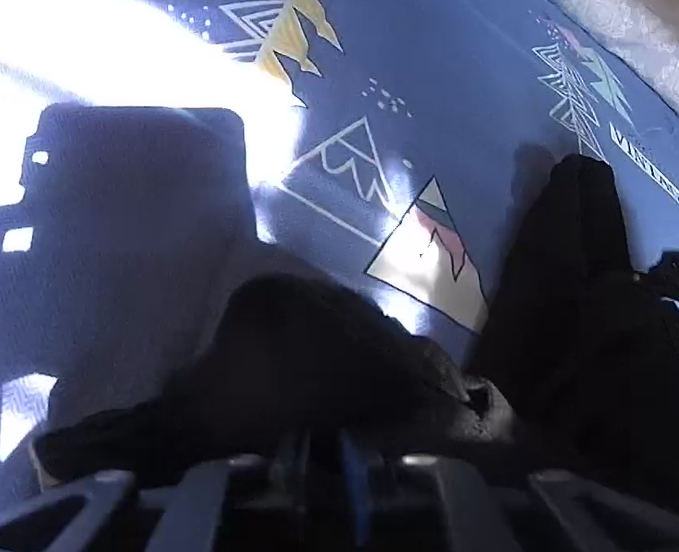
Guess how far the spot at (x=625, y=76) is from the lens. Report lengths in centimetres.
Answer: About 76.9 centimetres from the camera.
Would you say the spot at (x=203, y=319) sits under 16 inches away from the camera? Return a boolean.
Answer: true
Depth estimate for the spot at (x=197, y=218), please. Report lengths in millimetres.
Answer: The camera is 239 millimetres from the spot at (x=197, y=218).
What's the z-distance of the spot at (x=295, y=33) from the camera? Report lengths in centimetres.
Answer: Estimated at 34.9 centimetres.
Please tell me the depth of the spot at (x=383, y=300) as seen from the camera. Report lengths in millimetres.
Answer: I'd say 273 millimetres.
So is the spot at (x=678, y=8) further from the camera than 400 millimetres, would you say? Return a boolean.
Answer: true
